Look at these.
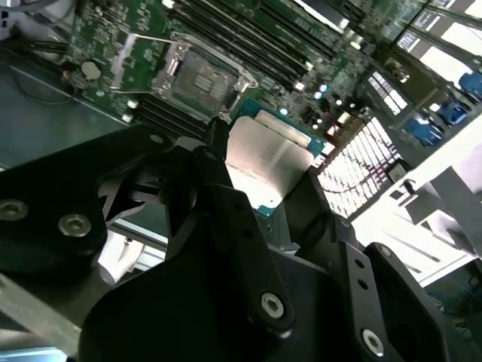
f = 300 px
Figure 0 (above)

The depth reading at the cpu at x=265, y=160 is 16 cm.
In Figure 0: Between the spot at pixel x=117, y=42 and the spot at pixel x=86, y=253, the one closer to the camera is the spot at pixel x=86, y=253.
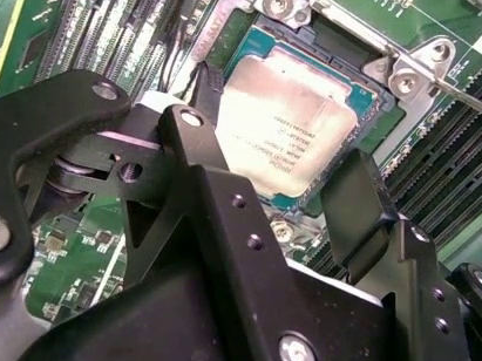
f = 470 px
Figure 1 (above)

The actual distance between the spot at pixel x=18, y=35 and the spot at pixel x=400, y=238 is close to 11 cm.
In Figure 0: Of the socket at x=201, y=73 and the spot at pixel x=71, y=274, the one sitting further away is the socket at x=201, y=73.
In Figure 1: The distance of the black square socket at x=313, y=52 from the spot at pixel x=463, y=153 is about 7 cm.
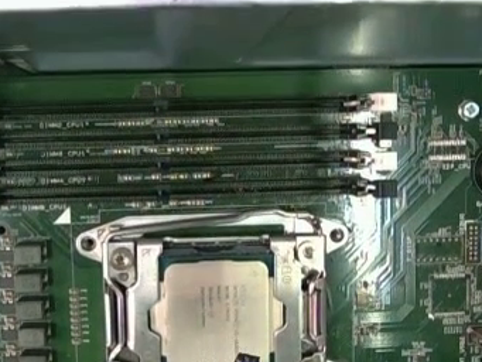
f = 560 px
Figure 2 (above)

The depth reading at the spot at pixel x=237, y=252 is 21 cm.
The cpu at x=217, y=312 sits 21 cm from the camera.
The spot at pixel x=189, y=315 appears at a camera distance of 21 cm.
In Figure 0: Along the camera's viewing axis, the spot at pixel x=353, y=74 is 32 cm out.
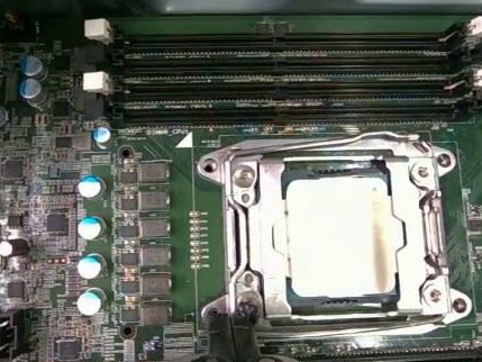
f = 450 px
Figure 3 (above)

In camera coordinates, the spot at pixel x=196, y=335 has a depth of 17 cm.
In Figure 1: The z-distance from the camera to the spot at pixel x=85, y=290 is 21 cm.
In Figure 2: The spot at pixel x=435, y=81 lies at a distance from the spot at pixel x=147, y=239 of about 13 cm.
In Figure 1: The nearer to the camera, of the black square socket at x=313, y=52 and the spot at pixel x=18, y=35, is the spot at pixel x=18, y=35.
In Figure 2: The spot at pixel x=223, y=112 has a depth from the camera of 21 cm.
